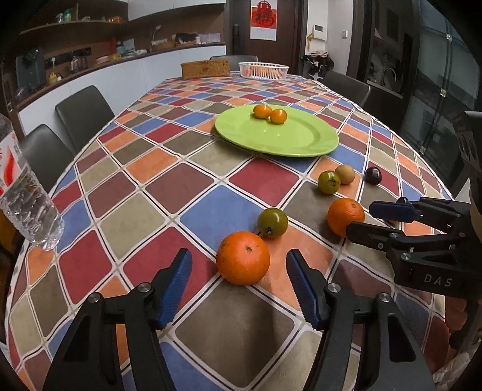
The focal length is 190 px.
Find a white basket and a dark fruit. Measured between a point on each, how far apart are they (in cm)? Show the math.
White basket: pixel (260, 71), depth: about 70.2 cm
Dark fruit: pixel (271, 220), depth: about 15.3 cm
Difference across the image: about 64.3 cm
Depth difference = 70.2 - 15.3 = 54.9 cm
Straight-line distance = sqrt(difference across the image^2 + depth difference^2) = sqrt(64.3^2 + 54.9^2) = 84.5 cm
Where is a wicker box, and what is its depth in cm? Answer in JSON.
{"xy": [208, 68], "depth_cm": 75.2}
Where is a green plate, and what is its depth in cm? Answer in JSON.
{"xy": [305, 136], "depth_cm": 29.8}
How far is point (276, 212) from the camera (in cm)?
15.7
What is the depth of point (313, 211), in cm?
18.9
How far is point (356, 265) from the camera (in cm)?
14.3
